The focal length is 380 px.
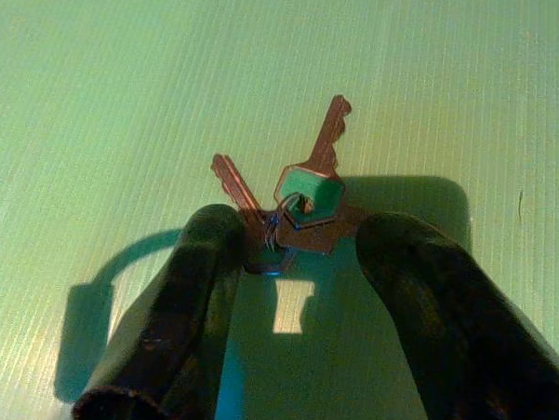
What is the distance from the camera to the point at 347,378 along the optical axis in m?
0.105

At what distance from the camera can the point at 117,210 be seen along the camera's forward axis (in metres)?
0.124

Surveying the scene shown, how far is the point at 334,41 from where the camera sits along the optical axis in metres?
0.139

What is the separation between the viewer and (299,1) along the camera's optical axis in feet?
0.477

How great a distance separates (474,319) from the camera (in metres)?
0.062

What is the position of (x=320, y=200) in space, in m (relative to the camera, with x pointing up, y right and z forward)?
(0.003, 0.013, 0.117)

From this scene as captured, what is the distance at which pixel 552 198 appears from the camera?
120 millimetres

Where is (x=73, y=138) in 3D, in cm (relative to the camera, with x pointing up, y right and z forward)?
(2.6, -7.4, 13.3)

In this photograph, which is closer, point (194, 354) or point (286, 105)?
point (194, 354)

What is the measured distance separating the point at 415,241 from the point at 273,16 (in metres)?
0.108

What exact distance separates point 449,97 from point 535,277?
0.213 feet

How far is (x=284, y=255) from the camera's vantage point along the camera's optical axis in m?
0.113

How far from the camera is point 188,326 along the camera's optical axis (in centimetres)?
6.0

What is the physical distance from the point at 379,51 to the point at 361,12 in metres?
0.019

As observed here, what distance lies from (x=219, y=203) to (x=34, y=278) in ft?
0.206

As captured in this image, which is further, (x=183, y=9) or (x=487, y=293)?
(x=183, y=9)

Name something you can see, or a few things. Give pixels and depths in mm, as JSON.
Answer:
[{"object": "keys", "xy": [293, 202], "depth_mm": 117}]
